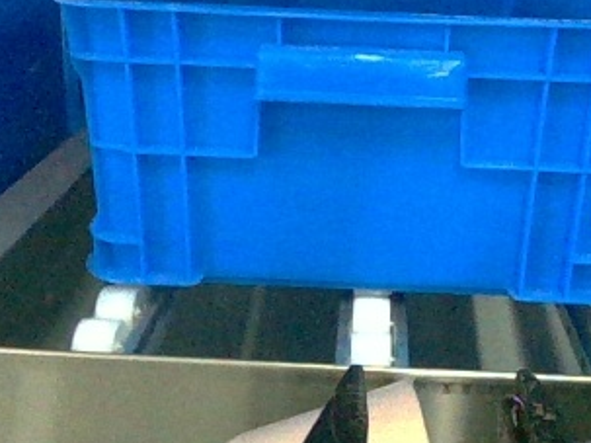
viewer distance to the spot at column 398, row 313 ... 452 mm
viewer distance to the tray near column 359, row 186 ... 422 mm
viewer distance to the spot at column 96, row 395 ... 379 mm
